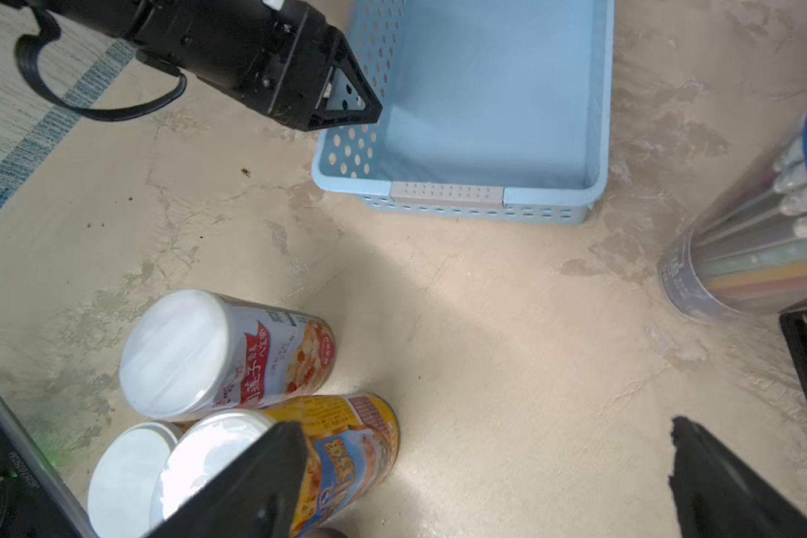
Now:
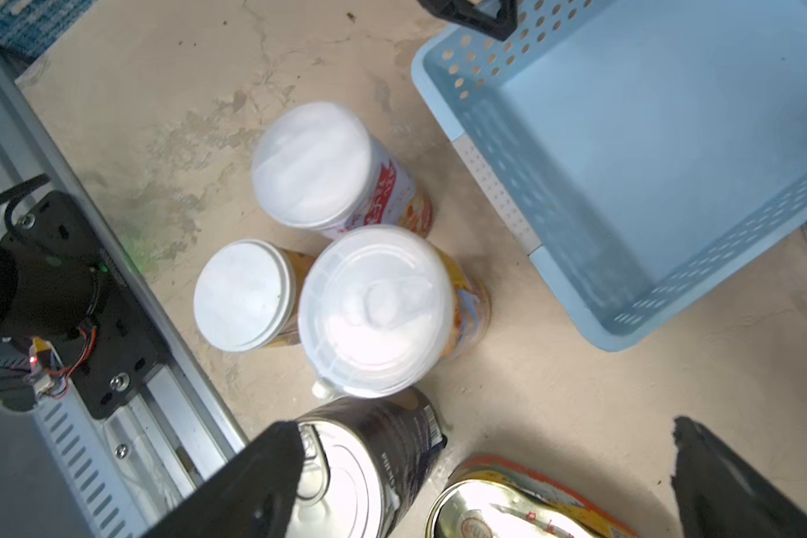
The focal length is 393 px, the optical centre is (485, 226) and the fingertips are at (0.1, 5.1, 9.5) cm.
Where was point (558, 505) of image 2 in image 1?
out of view
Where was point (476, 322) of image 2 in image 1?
[365, 460]
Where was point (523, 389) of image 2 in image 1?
[440, 506]
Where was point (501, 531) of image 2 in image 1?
out of view
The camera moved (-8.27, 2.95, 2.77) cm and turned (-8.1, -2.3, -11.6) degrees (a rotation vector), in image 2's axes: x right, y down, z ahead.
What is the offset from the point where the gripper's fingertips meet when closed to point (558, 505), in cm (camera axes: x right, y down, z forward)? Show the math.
Match in image 1: out of view, so can't triangulate
Depth ≈ 23.4 cm
Right of the camera ≈ 4.4 cm
Down from the camera ≈ 15.6 cm
From the fingertips = (right, down, depth) - fingertips = (4.4, 15.6, 23.4) - (0.1, 5.1, 9.5) = (4.3, 10.5, 13.9) cm
Would the fingertips close on that exact spot? no
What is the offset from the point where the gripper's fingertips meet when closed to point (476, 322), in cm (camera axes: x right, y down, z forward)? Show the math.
Match in image 1: (365, 460)
Lens distortion: small
With the camera's turn undone = (365, 460) rotated by (8.1, 2.3, 11.6) degrees = (353, 364)
Parallax in x = 353 - 476 = -123 px
Pixels from centre = 353 - 485 = -132 px
Depth = (focal length × move right - pixels from centre × move ahead) / parallax = (393 × (-8.27) - (-132) × 2.77) / (-123) = (-3250.11 - (-365.64)) / (-123) = -2884.47 / (-123) = 23.5 cm
Right of the camera ≈ -0.5 cm
Down from the camera ≈ 5.4 cm
From the fingertips = (right, down, depth) - fingertips = (-0.5, 5.4, 23.5) - (0.1, 5.1, 9.5) = (-0.6, 0.3, 14.0) cm
Would the fingertips close on that exact spot? no
